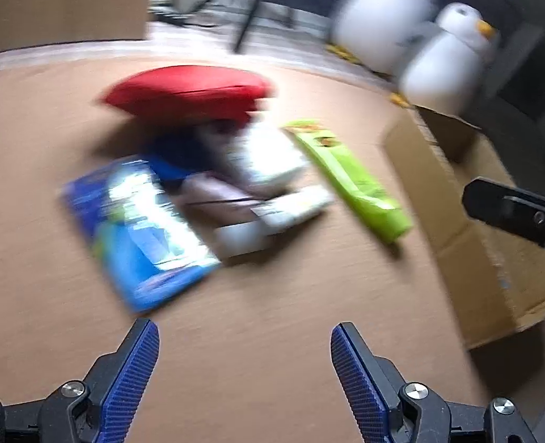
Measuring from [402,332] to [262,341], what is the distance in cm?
11.6

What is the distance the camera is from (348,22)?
1.445ft

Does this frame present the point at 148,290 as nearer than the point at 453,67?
Yes

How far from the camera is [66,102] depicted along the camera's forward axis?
23.2 cm

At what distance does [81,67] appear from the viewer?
0.864 ft

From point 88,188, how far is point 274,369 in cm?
16.8

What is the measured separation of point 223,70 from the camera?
0.24 m

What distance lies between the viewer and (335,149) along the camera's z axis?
300 mm

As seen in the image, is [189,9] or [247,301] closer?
[247,301]

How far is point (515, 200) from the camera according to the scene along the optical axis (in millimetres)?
118

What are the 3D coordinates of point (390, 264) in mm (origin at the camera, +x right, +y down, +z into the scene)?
(101, 35, 261)

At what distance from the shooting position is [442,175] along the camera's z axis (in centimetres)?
27.9

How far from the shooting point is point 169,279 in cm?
18.1

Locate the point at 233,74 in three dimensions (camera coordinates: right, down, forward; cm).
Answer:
(-2.9, -11.7, 23.6)

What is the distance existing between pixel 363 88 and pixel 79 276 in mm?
434

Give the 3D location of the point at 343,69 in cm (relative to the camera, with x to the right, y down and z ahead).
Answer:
(11.2, -23.4, 45.5)

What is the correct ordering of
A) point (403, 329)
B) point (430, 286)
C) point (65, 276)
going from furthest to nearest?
point (430, 286), point (403, 329), point (65, 276)

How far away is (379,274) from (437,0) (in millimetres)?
464

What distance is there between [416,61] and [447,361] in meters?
0.39

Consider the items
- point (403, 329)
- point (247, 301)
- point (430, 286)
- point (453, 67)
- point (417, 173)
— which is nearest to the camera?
point (247, 301)

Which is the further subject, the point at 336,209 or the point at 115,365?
the point at 336,209

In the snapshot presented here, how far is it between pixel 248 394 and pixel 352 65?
0.50 m

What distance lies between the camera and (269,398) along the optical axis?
169 millimetres
